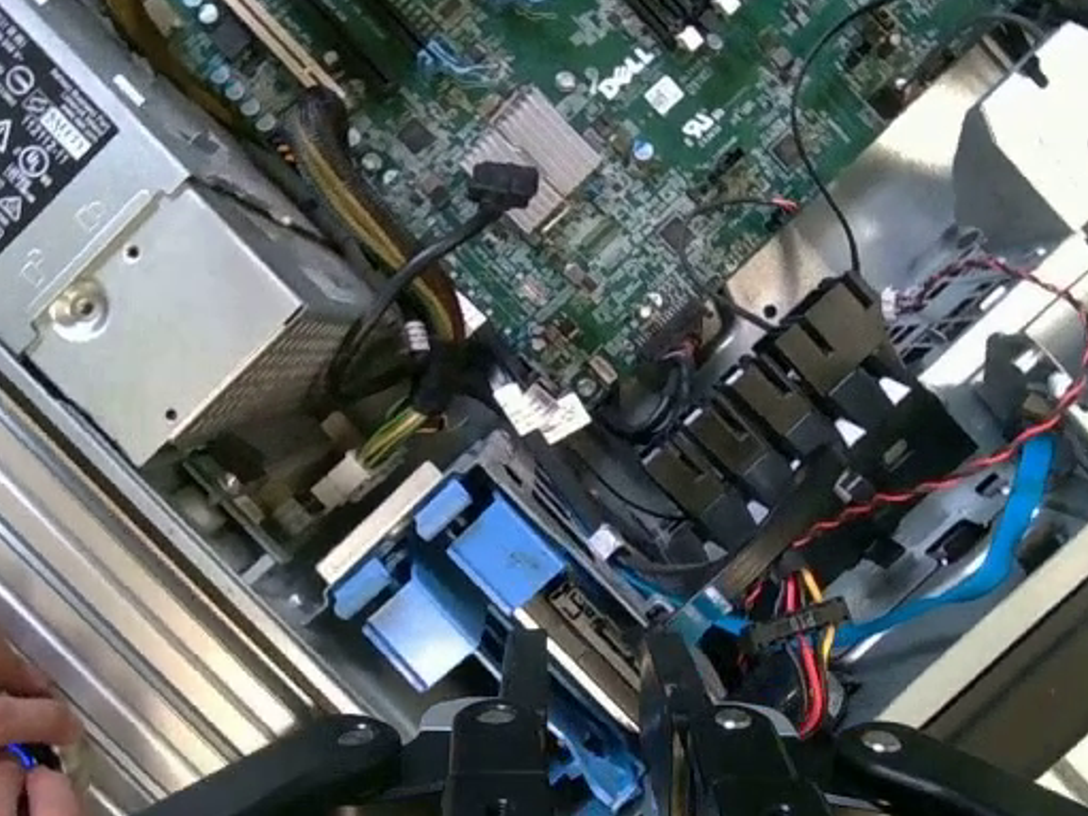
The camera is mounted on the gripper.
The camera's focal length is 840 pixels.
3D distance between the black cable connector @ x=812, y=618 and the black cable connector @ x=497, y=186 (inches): 7.3
